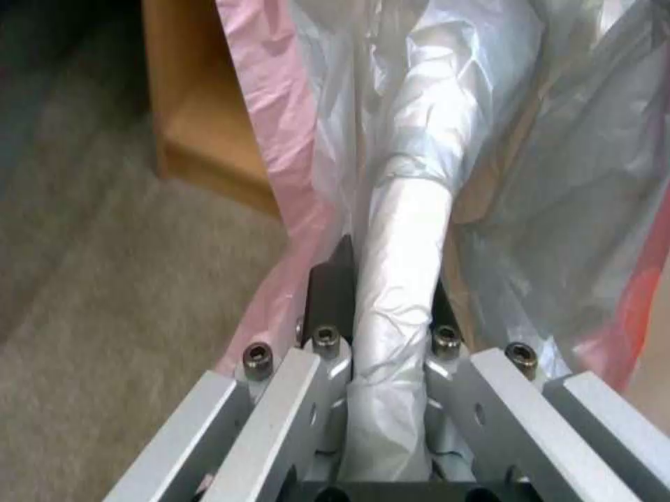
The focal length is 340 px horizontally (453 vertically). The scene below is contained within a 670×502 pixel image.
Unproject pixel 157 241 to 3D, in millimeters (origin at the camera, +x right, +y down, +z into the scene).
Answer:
(-244, -10, 470)

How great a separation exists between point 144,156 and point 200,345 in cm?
25.2

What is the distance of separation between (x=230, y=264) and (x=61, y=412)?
222 mm

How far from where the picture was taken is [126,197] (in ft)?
1.587

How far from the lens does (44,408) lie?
356 mm

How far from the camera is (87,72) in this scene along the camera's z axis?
555mm

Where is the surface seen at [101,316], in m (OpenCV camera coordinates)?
(-0.282, 0.059, 0.409)

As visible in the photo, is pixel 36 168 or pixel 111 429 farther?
pixel 36 168

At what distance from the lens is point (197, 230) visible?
493 mm

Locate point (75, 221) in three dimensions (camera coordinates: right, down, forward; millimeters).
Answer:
(-343, -29, 448)

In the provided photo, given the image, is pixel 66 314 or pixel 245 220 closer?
pixel 66 314

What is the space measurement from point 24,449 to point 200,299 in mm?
201

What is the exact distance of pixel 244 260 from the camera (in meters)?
0.493

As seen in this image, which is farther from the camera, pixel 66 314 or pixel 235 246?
pixel 235 246

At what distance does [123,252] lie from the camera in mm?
450

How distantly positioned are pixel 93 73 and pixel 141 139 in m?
0.132

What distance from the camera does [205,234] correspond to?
494 mm

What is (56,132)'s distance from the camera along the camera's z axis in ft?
1.617

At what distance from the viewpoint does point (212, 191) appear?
525 mm

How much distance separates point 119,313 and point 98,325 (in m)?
0.024

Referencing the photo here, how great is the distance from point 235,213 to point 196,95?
0.496ft
